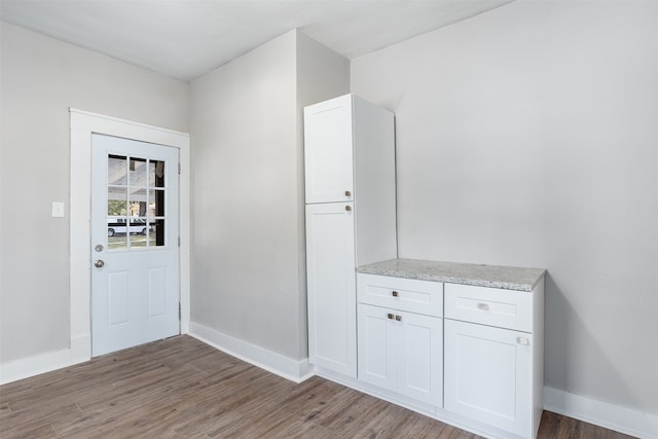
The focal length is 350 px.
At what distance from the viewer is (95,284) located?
3.06m

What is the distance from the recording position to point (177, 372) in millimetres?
2775

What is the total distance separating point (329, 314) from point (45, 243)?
2.32 metres

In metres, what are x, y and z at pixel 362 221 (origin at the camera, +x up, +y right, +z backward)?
(-0.01, 0.24, -2.48)

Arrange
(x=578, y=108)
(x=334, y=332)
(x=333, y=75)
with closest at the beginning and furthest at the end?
(x=578, y=108) → (x=334, y=332) → (x=333, y=75)

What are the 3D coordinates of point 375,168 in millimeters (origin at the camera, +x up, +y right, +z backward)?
(384, 349, -2613)

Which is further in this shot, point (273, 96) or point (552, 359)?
point (273, 96)

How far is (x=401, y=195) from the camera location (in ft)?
9.20

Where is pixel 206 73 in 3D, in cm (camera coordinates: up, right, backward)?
(147, -124, -352)

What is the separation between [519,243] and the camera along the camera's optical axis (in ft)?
7.47

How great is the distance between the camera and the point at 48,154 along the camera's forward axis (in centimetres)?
280

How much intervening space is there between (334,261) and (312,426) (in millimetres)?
1035

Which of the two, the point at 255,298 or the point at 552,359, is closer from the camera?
the point at 552,359

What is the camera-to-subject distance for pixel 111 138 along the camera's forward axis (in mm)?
3172

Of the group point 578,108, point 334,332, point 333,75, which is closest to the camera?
point 578,108

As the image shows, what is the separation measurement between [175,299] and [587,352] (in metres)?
3.50

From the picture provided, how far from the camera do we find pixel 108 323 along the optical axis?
3.14m

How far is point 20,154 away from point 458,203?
130 inches

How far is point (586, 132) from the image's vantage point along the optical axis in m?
2.05

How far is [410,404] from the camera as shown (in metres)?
2.21

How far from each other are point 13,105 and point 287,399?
2.95m

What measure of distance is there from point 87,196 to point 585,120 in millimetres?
3728

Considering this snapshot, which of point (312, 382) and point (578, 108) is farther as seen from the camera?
point (312, 382)
